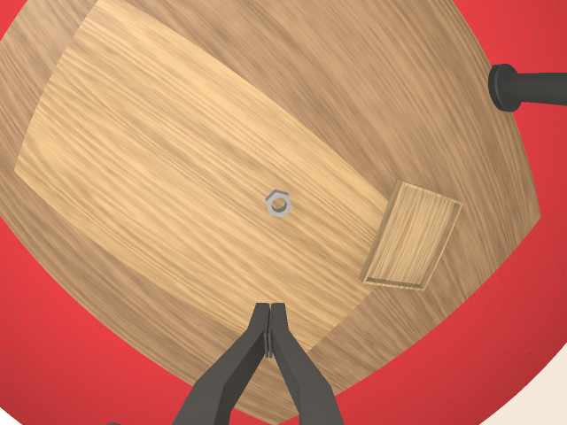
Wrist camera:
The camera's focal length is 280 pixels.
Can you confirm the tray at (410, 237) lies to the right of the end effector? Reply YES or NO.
YES
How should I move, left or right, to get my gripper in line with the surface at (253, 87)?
The surface at (253, 87)? left.
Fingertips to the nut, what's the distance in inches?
The fingertips are 9.7 inches from the nut.
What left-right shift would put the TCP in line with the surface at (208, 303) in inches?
4.7 inches left, approximately.
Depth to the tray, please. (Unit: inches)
The tray sits about 16.8 inches away.
